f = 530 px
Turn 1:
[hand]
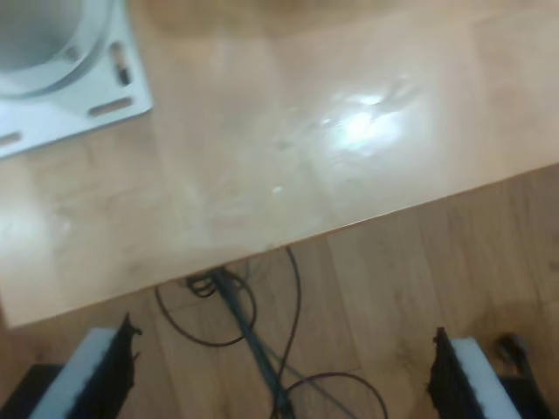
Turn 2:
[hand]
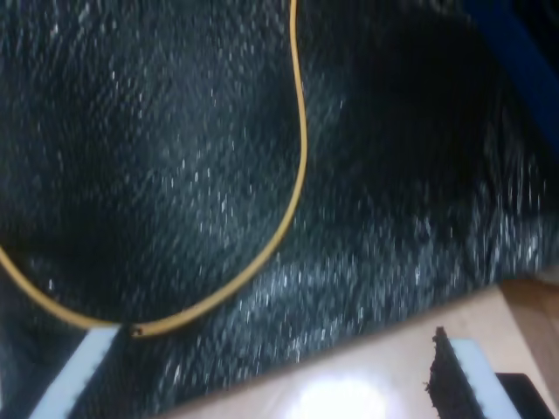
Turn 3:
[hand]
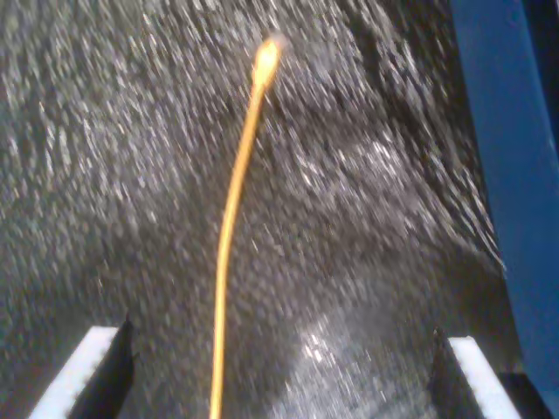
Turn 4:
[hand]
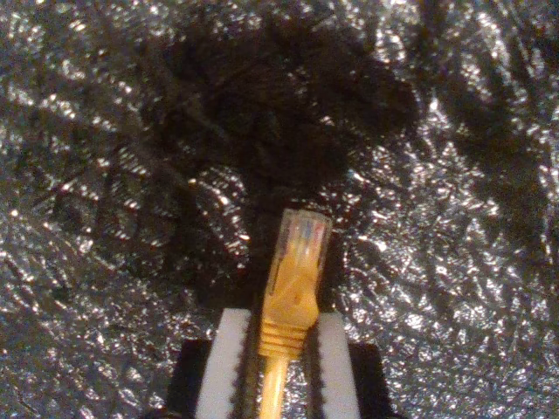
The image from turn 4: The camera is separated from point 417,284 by 5.7 inches.
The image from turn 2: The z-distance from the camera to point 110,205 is 18.7 inches.
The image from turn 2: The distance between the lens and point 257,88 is 20.7 inches.
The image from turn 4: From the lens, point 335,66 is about 4.5 inches away.
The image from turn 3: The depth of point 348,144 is 14.4 inches.
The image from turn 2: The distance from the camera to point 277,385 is 16.3 inches.
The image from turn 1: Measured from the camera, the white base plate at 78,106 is 13.8 inches away.
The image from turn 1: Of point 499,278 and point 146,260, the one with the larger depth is point 499,278.
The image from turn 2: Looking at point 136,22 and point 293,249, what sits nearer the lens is point 293,249.
